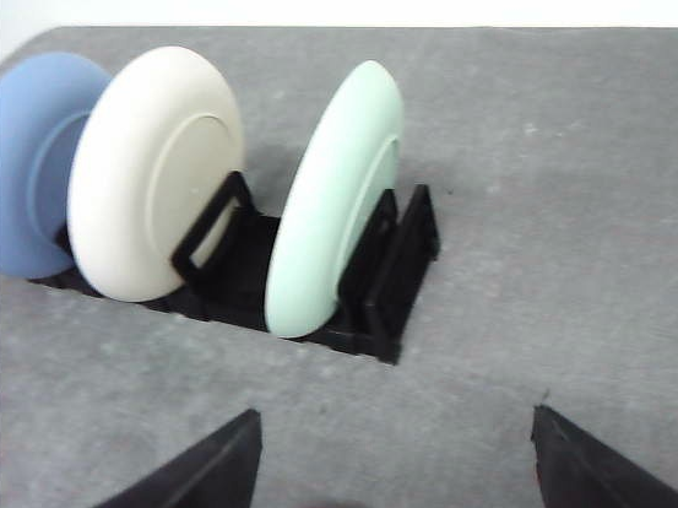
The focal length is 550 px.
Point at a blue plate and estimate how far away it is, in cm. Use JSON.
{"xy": [45, 97], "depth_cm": 41.4}
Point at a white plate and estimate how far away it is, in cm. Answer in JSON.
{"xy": [159, 146], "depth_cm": 38.1}
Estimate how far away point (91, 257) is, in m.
0.371
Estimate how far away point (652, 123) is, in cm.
53.3
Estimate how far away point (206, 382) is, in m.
0.449
